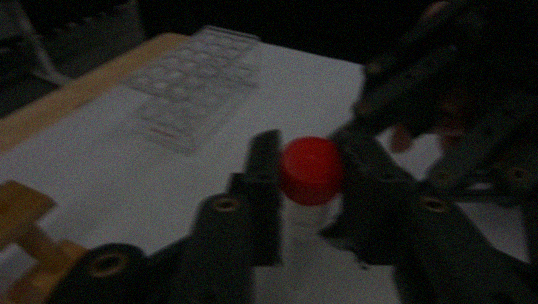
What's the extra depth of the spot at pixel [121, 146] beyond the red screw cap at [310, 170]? 255 millimetres.
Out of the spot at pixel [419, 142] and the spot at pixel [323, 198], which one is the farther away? The spot at pixel [419, 142].
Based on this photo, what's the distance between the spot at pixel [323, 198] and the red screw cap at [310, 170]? 9 millimetres.
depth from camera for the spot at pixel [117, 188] 305 millimetres.
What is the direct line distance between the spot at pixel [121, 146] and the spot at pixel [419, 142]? 335 millimetres.
